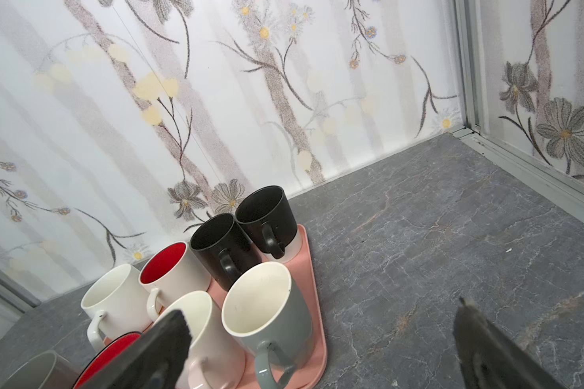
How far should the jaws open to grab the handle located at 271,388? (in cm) About 3.7 centimetres across.
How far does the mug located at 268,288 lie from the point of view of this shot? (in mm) Around 324 millimetres.
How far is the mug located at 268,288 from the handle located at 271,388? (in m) 0.102 metres
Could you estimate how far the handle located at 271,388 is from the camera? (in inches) 9.2 inches, roughly.
